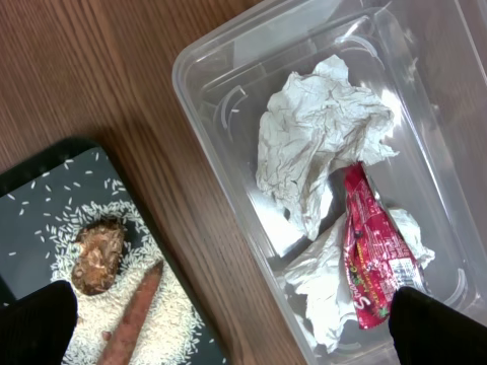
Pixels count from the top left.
For the fingers to line up with the brown stick, the hand should shift 0.100 m left.
With the gripper as reference, the red wrapper sits to the right.
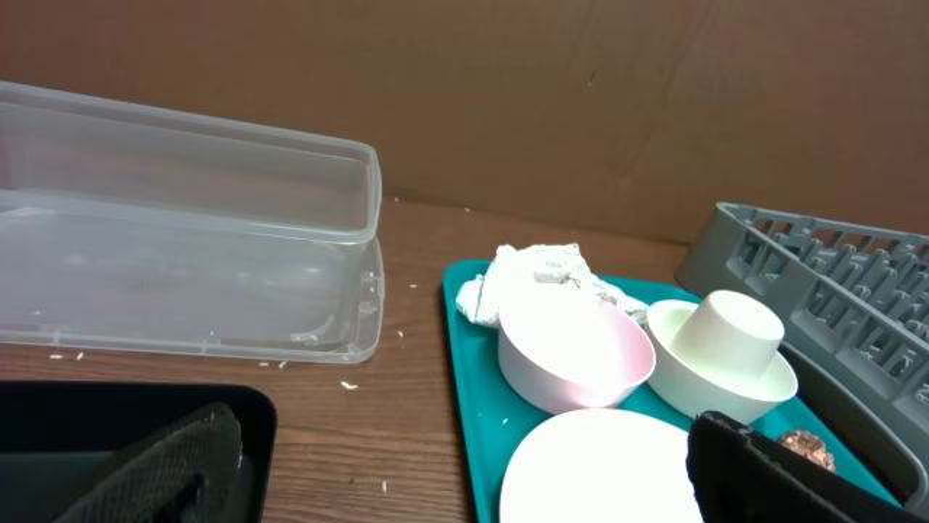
For the fingers to line up with the bowl at (575, 353), the hand should shift 0.088 m right.
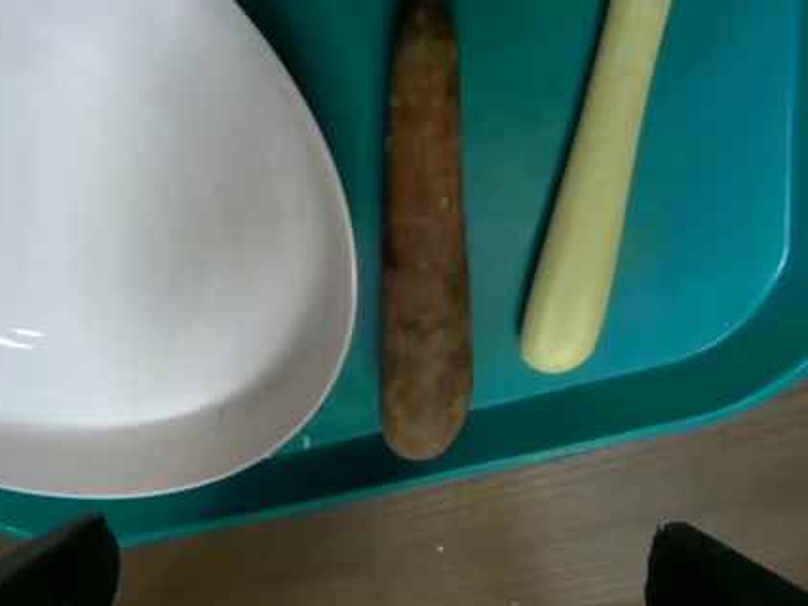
For the fingers to line up with the pale round plate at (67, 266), the hand should shift 0.086 m left.
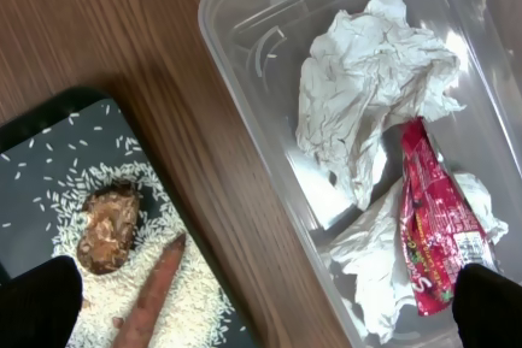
For the fingers to line up with the brown stick, the hand should shift 0.101 m left.
